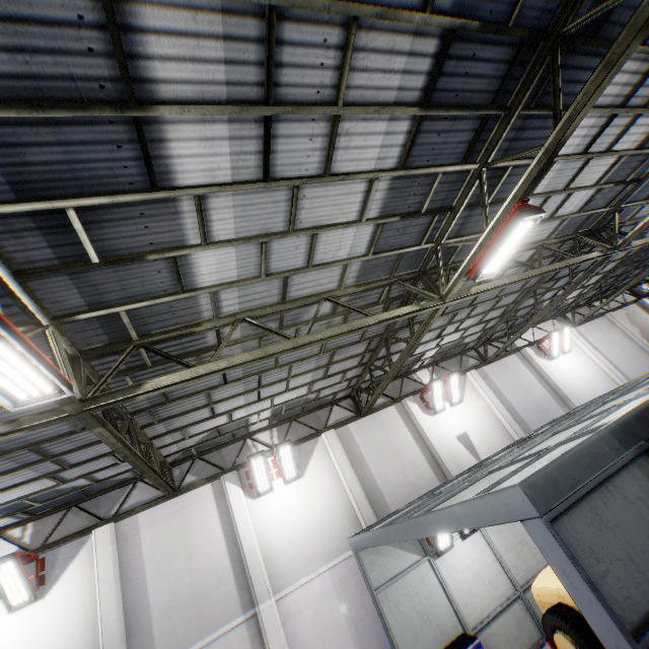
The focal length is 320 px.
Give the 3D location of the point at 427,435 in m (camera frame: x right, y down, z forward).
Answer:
(4.32, 4.66, 13.63)

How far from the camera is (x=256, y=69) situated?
3.53 meters

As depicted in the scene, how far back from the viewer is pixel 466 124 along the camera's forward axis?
212 inches

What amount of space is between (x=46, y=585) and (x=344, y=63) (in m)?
14.3

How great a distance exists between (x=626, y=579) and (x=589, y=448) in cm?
123

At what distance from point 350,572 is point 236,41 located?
13.3m

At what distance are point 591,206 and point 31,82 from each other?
42.7 ft

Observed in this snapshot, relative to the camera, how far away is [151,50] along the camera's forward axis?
3061mm

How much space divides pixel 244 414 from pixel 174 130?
9115 millimetres

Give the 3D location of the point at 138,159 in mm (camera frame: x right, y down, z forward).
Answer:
(-2135, -1890, 3723)

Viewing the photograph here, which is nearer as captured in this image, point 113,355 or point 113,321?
point 113,321

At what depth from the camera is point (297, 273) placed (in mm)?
6371

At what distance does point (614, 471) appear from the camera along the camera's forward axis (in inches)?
145

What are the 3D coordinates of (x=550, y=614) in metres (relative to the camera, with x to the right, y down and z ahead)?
(4.25, 5.45, 6.11)

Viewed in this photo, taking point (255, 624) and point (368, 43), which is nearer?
point (368, 43)

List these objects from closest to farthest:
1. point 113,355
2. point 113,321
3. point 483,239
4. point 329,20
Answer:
1. point 329,20
2. point 113,321
3. point 113,355
4. point 483,239

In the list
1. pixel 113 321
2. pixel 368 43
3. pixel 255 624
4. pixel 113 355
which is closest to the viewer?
pixel 368 43

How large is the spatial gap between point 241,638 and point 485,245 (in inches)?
481

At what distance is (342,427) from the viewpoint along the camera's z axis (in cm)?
1345

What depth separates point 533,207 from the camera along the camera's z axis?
5.73 metres

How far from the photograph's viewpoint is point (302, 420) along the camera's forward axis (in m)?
13.4

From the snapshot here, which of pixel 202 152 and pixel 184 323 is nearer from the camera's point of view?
pixel 202 152

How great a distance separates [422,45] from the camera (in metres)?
4.08
